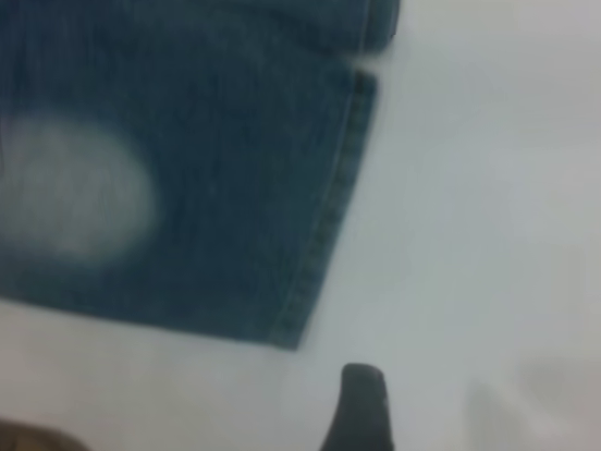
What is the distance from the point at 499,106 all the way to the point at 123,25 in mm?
268

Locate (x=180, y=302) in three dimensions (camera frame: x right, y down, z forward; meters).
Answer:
(-0.079, 0.050, 0.432)

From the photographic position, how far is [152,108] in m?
0.467

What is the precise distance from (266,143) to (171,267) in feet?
0.341

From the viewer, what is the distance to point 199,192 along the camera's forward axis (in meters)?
0.446

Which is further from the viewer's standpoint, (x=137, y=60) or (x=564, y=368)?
(x=137, y=60)

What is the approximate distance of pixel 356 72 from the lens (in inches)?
17.40

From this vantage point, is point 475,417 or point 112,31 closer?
point 475,417

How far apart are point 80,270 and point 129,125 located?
0.106 metres

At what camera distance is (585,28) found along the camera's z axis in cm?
41.8

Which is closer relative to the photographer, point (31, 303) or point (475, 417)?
point (475, 417)

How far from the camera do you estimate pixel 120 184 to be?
18.13 inches

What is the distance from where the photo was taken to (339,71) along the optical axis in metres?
0.444

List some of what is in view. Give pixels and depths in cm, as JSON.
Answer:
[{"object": "plain leg", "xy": [175, 182], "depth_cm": 45.2}]

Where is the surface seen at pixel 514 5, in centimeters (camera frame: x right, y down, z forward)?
(13.7, -14.1, 43.1)

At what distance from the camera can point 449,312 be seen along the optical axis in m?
0.396

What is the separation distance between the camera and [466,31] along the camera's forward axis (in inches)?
17.08

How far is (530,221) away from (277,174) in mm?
161
